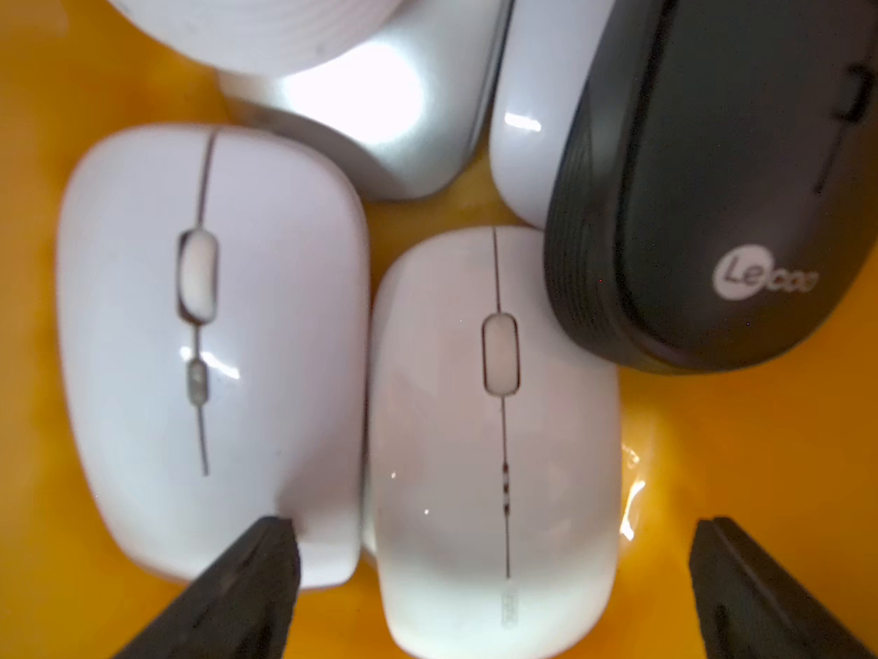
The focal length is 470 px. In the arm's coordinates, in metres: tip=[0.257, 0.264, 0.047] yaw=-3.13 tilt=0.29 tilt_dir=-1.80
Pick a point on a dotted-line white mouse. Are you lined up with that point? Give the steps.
Dotted-line white mouse: at (494, 427)
Where the gripper would land: (510, 521)
Offset right in the picture ≈ -0.003 m
Offset up in the picture ≈ 0.019 m
Picture right, in the arm's axes = (cos(yaw), sin(yaw)) = (cos(-3.13), sin(-3.13)) = (-1.000, -0.012)
Picture up, in the arm's axes = (-sin(yaw), cos(yaw)) = (0.012, -1.000)
Move = offset right × picture right + offset up × picture up = -0.003 × (-1.000, -0.012) + 0.019 × (0.012, -1.000) = (0.003, -0.019) m
Target = tip + move = (0.257, 0.264) + (0.003, -0.019) = (0.260, 0.245) m
Distance to move = √(0.003² + (-0.019)²) = 0.019 m
Lined up (within 0.02 m)? 0.019 < 0.02, so yes
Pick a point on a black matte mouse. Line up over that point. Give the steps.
Black matte mouse: at (748, 150)
Where the gripper would land: (510, 521)
Offset right in the picture ≈ 0.036 m
Offset up in the picture ≈ 0.072 m
Picture right, in the arm's axes = (cos(yaw), sin(yaw)) = (cos(-3.13), sin(-3.13)) = (-1.000, -0.012)
Picture up, in the arm's axes = (-sin(yaw), cos(yaw)) = (0.012, -1.000)
Move = offset right × picture right + offset up × picture up = 0.036 × (-1.000, -0.012) + 0.072 × (0.012, -1.000) = (-0.035, -0.072) m
Target = tip + move = (0.257, 0.264) + (-0.035, -0.072) = (0.222, 0.192) m
Distance to move = √((-0.035)² + (-0.072)²) = 0.080 m
Lined up before moving (within 0.02 m)? 0.080 ≥ 0.02, so no
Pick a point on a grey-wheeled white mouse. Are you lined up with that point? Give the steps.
Grey-wheeled white mouse: at (203, 331)
Where the gripper would land: (510, 521)
Offset right in the picture ≈ -0.060 m
Offset up in the picture ≈ 0.041 m
Picture right, in the arm's axes = (cos(yaw), sin(yaw)) = (cos(-3.13), sin(-3.13)) = (-1.000, -0.012)
Picture up, in the arm's axes = (-sin(yaw), cos(yaw)) = (0.012, -1.000)
Move = offset right × picture right + offset up × picture up = -0.060 × (-1.000, -0.012) + 0.041 × (0.012, -1.000) = (0.060, -0.040) m
Target = tip + move = (0.257, 0.264) + (0.060, -0.040) = (0.317, 0.224) m
Distance to move = √(0.060² + (-0.040)²) = 0.072 m
Lined up (within 0.02 m)? 0.072 ≥ 0.02, so no
